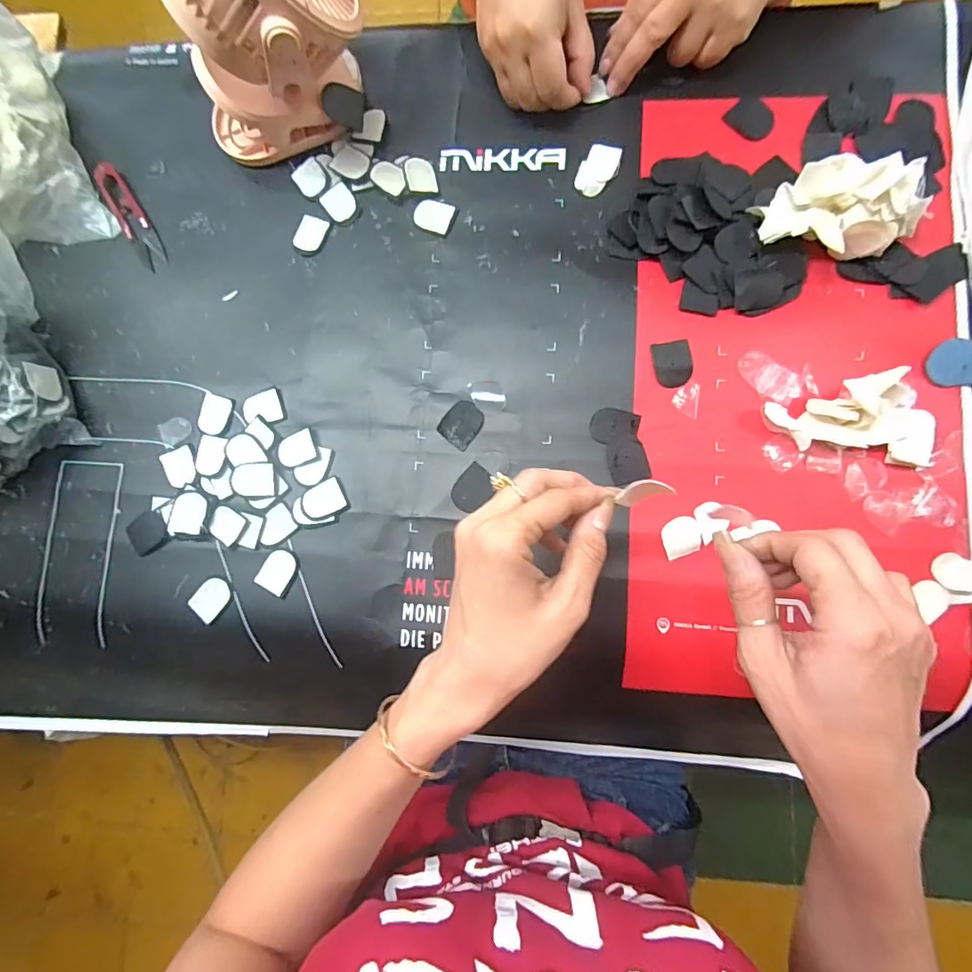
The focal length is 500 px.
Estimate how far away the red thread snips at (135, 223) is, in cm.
41.9
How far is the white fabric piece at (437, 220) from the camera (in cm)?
40.0
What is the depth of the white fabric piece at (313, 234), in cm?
40.7
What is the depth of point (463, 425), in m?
0.371
